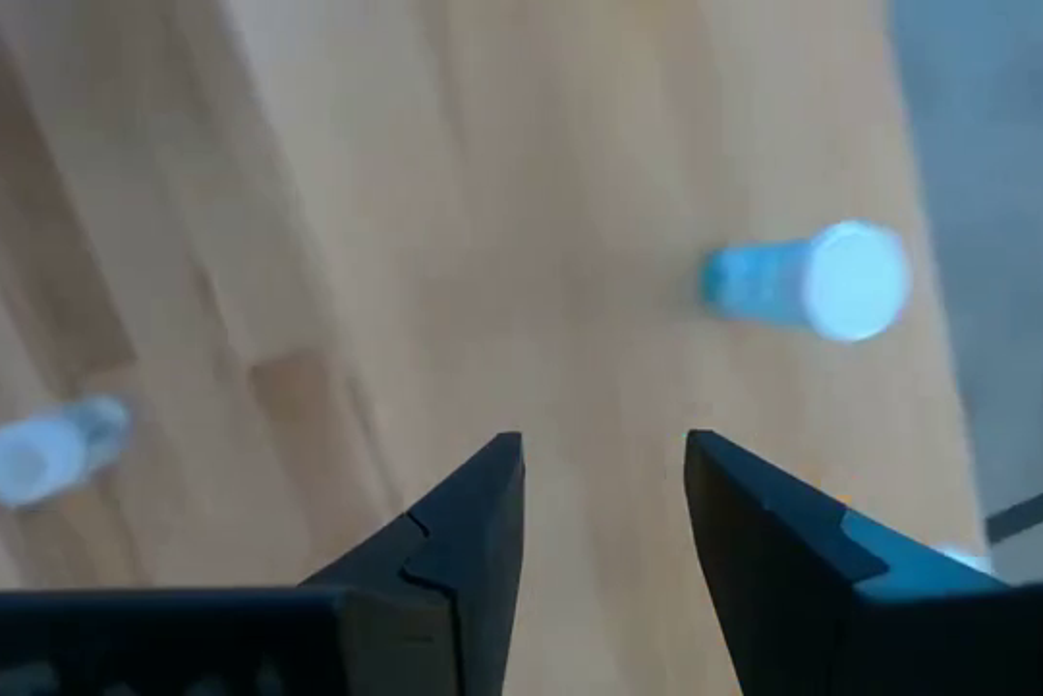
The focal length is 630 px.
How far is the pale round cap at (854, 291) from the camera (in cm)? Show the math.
True size ≈ 2.8 cm
Edge pixels: (846, 341), (866, 223)
Size in the image = sqrt((866 - 846)^2 + (341 - 223)^2) = 120 px
Distance = focal length * true size / size in the image = 630 * 2.8 / 120 = 14.7 cm
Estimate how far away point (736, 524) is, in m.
0.084
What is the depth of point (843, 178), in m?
0.207
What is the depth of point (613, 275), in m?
0.196
